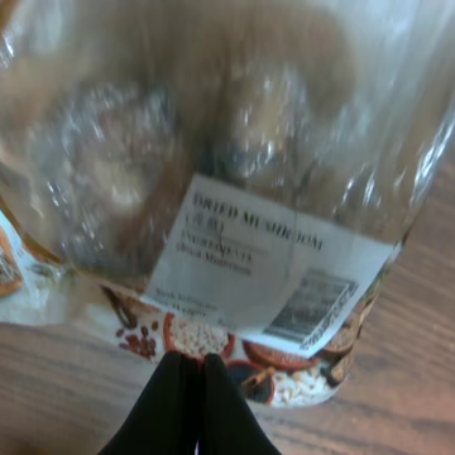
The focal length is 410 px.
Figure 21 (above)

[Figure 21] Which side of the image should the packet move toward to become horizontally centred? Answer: right
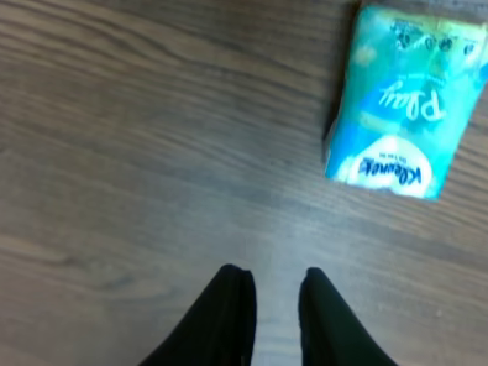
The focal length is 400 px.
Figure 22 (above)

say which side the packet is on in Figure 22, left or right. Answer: right
